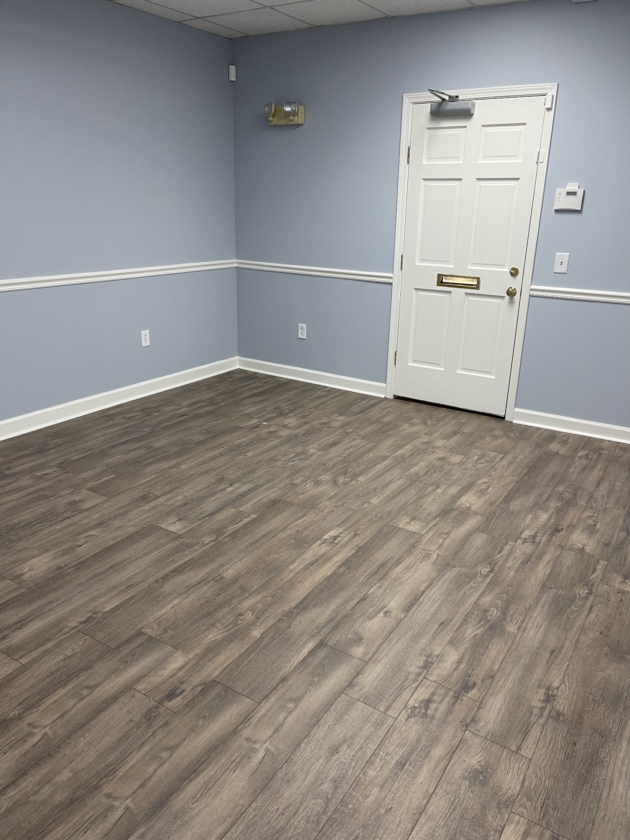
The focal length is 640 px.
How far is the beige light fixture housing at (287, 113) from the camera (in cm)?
473.8
